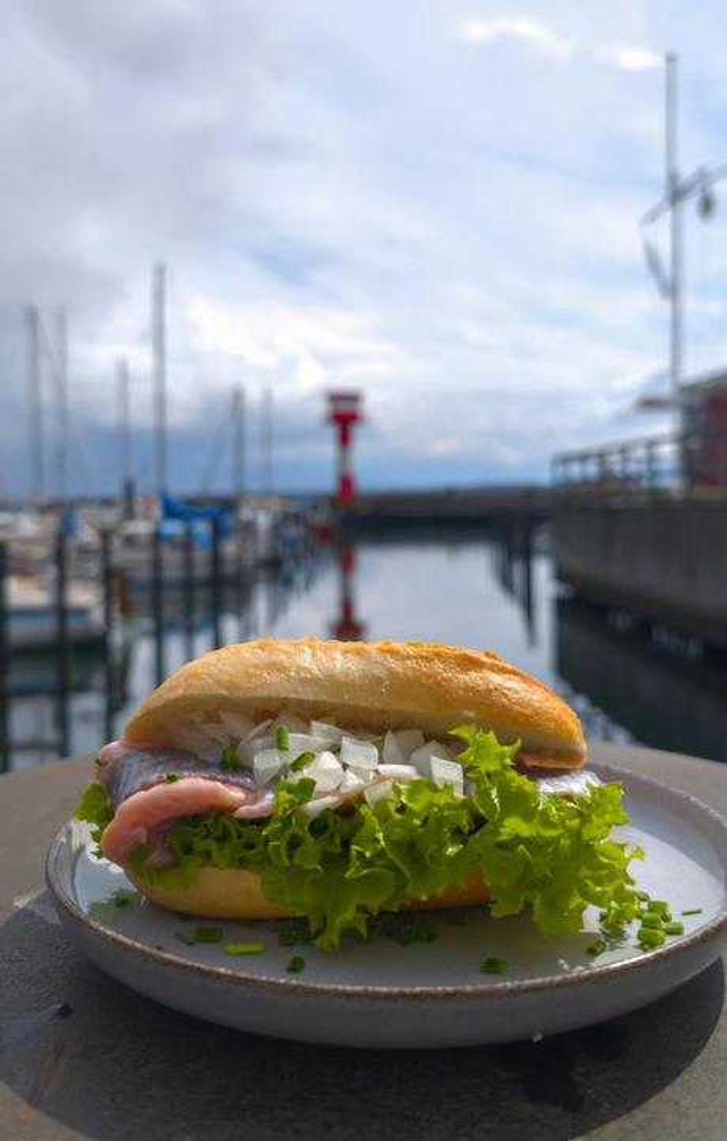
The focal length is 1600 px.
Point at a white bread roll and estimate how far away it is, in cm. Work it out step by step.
Pixel: (351, 705)
Endpoints: (127, 740), (550, 689)
Size in pixels = √((550 - 127)² + (740 - 689)²) = 426 px
True size ≈ 14.5 cm
Distance from the camera = focal length × true size / size in pixels = 1600 × 14.5 / 426 = 54.5 cm
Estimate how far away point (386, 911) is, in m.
0.49
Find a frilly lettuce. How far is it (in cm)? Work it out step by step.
Pixel: (424, 851)
Endpoints: (82, 817), (637, 851)
Size in pixels = √((637 - 82)² + (851 - 817)²) = 556 px
True size ≈ 16.9 cm
Distance from the camera = focal length × true size / size in pixels = 1600 × 16.9 / 556 = 48.6 cm
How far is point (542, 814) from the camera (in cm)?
49.3
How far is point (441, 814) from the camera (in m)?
0.49
